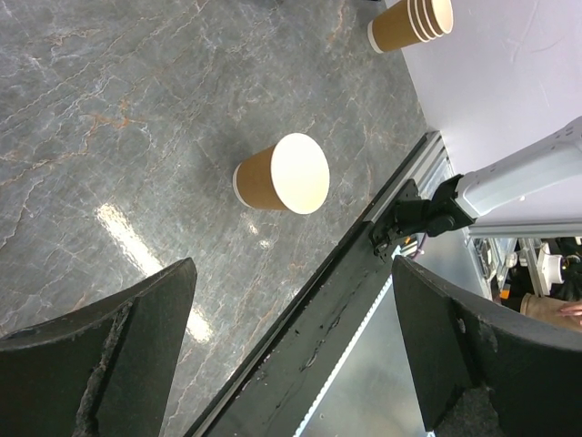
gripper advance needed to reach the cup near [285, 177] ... 7.6 in.
